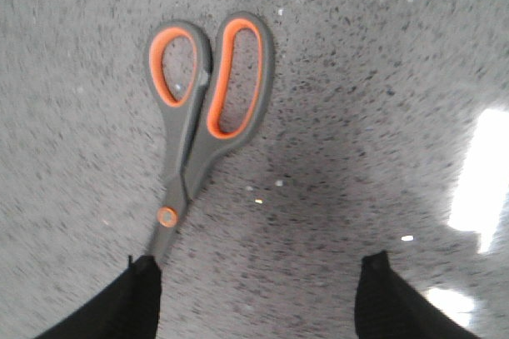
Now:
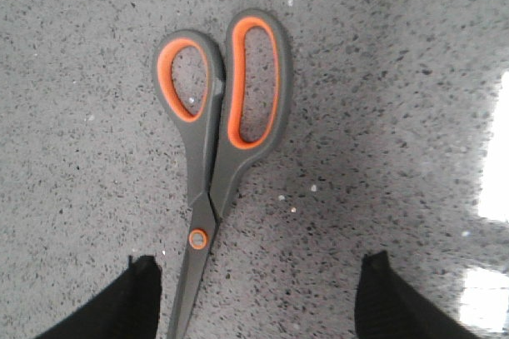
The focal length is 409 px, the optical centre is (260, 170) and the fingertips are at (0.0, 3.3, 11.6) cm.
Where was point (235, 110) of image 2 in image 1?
[216, 101]
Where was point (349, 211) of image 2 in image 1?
[308, 207]
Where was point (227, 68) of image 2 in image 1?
[215, 62]
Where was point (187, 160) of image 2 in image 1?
[165, 142]
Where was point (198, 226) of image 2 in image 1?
[169, 205]
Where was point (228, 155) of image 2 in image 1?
[204, 142]
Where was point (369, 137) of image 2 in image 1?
[333, 143]
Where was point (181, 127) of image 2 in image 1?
[164, 110]
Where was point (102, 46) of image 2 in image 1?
[100, 23]
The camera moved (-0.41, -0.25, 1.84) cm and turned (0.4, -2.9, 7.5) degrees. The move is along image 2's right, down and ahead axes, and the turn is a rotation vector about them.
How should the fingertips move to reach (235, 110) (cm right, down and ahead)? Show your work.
Match in image 1: (216, 101)
Lens distortion: small
Corrected for the turn = (216, 101) rotated by (-0.4, 2.9, -7.5) degrees = (228, 109)
Shift in x = 228 - 235 = -7 px, too small to triangulate
Estimated depth ≈ 21.0 cm
Right of the camera = (x - centre x) × depth / focal length = (235 - 260) × 21.0 / 409 = -1.3 cm
Down from the camera = (y - centre y) × depth / focal length = (110 - 170) × 21.0 / 409 = -3.1 cm
Offset = (right, down, depth) - fingertips = (-1.3, -3.1, 21.0) - (0.0, 3.3, 11.6) = (-1.3, -6.4, 9.4) cm
Would closing now pinch that exact spot? no
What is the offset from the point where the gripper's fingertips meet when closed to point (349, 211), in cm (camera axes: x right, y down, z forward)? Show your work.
Match in image 1: (308, 207)
Lens distortion: small
Corrected for the turn = (308, 207) rotated by (-0.4, 2.9, -7.5) degrees = (334, 202)
Shift in x = 334 - 349 = -15 px
Pixels from centre = 334 - 260 = 74 px
Depth = (focal length × move right - pixels from centre × move ahead) / shift = (409 × (-0.41) - 74 × 1.84) / (-15) = (-167.69 - 136.16) / (-15) = -303.85 / (-15) = 20.3 cm
Right of the camera = (x - centre x) × depth / focal length = (349 - 260) × 20.3 / 409 = 4.4 cm
Down from the camera = (y - centre y) × depth / focal length = (211 - 170) × 20.3 / 409 = 2.0 cm
Offset = (right, down, depth) - fingertips = (4.4, 2.0, 20.3) - (0.0, 3.3, 11.6) = (4.4, -1.3, 8.7) cm
Would closing now pinch that exact spot? no
